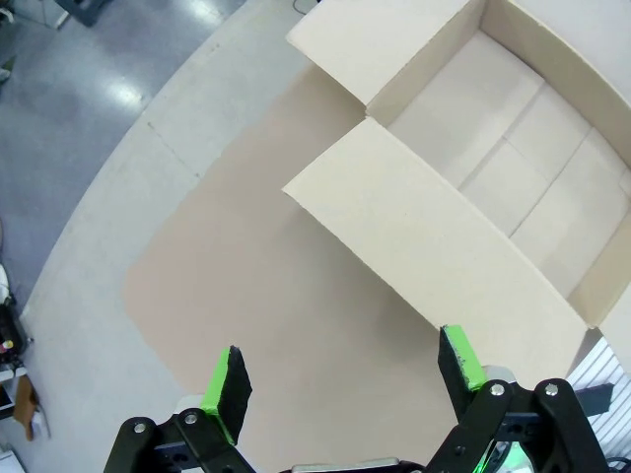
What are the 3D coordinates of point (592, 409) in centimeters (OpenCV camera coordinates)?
(53.4, 32.3, 47.6)

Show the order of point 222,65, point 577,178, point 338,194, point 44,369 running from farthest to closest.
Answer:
point 44,369, point 222,65, point 577,178, point 338,194

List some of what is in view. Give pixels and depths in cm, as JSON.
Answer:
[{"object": "bench", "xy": [267, 306], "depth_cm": 48.9}]

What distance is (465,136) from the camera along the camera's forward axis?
1.416 feet

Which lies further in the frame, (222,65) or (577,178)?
(222,65)

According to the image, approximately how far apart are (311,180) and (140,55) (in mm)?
1911

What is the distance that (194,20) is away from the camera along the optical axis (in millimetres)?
1571

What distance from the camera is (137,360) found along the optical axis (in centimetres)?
155.7

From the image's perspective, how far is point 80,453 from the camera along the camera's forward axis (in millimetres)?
1676

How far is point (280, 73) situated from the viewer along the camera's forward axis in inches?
56.79

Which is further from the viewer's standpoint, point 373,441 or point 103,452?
point 103,452

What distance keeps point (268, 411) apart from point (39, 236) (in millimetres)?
2106

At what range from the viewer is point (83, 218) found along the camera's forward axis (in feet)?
5.486

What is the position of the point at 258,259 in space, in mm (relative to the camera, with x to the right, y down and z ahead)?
(-77, 26, 495)

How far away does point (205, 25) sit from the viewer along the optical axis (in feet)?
5.089

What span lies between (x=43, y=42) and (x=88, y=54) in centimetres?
84.0

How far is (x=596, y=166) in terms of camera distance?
0.386 metres

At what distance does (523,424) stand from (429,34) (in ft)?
1.289
